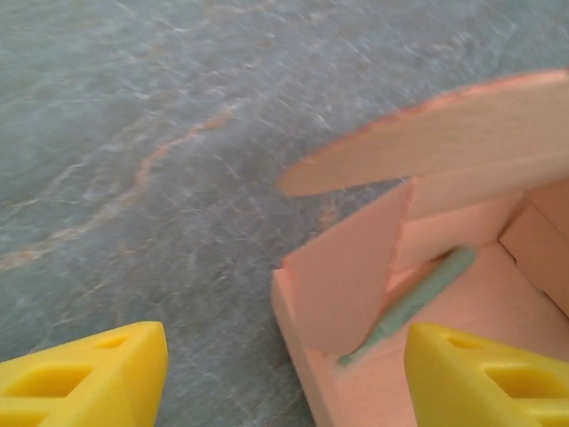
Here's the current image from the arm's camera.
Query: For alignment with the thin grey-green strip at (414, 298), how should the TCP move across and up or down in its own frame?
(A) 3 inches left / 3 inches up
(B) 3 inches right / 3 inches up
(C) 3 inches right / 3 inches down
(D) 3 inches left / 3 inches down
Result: (C) 3 inches right / 3 inches down
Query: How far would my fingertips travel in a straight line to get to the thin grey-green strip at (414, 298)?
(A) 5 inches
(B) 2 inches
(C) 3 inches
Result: (A) 5 inches
